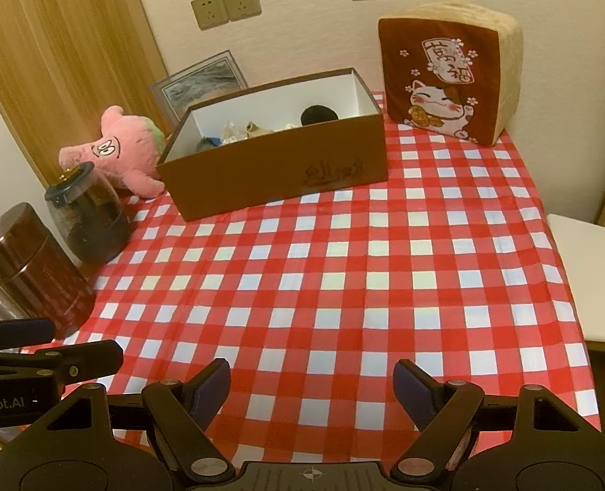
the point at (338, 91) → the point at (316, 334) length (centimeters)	50.6
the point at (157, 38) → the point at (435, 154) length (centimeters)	77.9
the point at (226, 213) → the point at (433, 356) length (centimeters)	38.8
